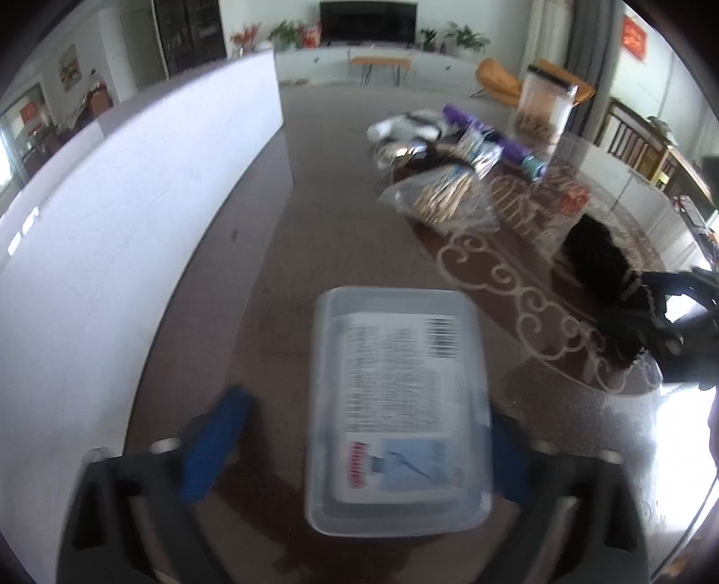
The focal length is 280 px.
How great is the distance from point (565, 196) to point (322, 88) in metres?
0.40

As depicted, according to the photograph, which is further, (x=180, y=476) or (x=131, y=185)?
(x=131, y=185)

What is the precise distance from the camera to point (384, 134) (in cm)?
20.3

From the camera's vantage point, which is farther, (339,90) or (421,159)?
(339,90)

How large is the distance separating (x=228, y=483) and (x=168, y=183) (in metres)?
0.16

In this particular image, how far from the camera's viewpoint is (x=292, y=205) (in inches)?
7.00

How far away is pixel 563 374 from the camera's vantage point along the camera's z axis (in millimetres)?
115

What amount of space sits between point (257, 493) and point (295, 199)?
17.8cm

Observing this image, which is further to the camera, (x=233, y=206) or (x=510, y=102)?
(x=510, y=102)

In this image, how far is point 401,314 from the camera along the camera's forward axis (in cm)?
9.7

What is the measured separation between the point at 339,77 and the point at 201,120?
271.3 centimetres

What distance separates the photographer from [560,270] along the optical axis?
0.494 feet

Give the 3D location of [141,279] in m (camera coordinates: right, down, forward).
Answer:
(-0.111, -0.016, 0.113)

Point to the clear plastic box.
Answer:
[398, 404]

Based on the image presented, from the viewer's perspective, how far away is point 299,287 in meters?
0.14

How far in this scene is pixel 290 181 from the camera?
0.634 ft

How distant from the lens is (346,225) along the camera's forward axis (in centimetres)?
16.6

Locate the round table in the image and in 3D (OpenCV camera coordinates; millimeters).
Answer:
(342, 189), at (-8, -88, 186)

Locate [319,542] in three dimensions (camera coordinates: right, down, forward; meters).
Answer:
(-0.013, 0.094, 0.082)
